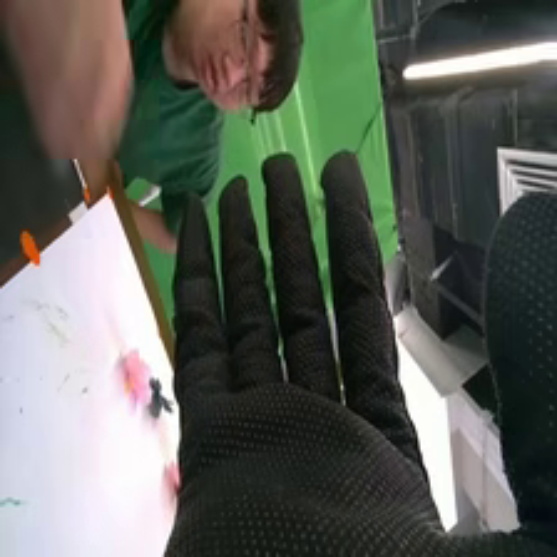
Prompt: Point <18, 404> is how far from the camera? Use centimetres. Answer in JSON.
Response: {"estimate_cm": 20.9}

Prompt: If you measured from the camera, how much farther would point <456, 297> be than point <170, 411>? Use centimetres. Answer in JSON.
Response: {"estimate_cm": 228.6}

Prompt: How far does point <21, 525> lie from the point of view of this shot? Use centimetres. Answer in JSON.
Response: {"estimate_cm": 19.0}

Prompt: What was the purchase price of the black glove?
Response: The photo cannot show that.

Prompt: Find the distance between the pink bloom at <133, 374> and the camera. Use centimetres. Answer in JSON.
Response: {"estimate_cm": 36.7}

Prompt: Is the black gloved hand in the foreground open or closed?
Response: The black gloved hand is open, with its fingers extended.

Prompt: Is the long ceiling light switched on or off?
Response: The long ceiling light is switched on.

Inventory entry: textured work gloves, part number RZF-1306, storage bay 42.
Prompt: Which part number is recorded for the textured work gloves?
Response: RZF-1306

